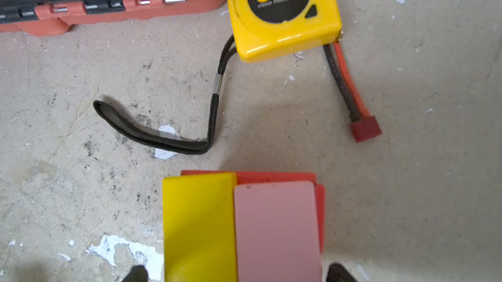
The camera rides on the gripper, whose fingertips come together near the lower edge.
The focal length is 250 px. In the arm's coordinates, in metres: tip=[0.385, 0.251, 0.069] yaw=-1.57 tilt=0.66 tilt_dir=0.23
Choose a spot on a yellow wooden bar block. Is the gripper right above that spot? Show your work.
Yellow wooden bar block: pixel (200, 239)
Where the gripper would land: (233, 280)
Offset right in the picture ≈ -0.012 m
Offset up in the picture ≈ 0.014 m
Picture right, in the arm's axes = (cos(yaw), sin(yaw)) = (cos(-1.57), sin(-1.57)) = (0.001, -1.000)
Picture up, in the arm's axes = (-sin(yaw), cos(yaw)) = (1.000, 0.001)
Move = offset right × picture right + offset up × picture up = -0.012 × (0.001, -1.000) + 0.014 × (1.000, 0.001) = (0.014, 0.012) m
Goal = tip + move = (0.385, 0.251) + (0.014, 0.012) = (0.399, 0.263) m
Distance to move = √(0.014² + 0.012²) = 0.018 m
Lined up (within 0.02 m)? 0.018 < 0.02, so yes
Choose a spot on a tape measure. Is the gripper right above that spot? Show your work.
Tape measure: pixel (283, 0)
Where the gripper would land: (233, 280)
Offset right in the picture ≈ 0.023 m
Offset up in the picture ≈ 0.124 m
Picture right, in the arm's axes = (cos(yaw), sin(yaw)) = (cos(-1.57), sin(-1.57)) = (0.001, -1.000)
Picture up, in the arm's axes = (-sin(yaw), cos(yaw)) = (1.000, 0.001)
Move = offset right × picture right + offset up × picture up = 0.023 × (0.001, -1.000) + 0.124 × (1.000, 0.001) = (0.124, -0.023) m
Goal = tip + move = (0.385, 0.251) + (0.124, -0.023) = (0.509, 0.228) m
Distance to move = √(0.124² + (-0.023)²) = 0.126 m
Lined up (within 0.02 m)? 0.126 ≥ 0.02, so no
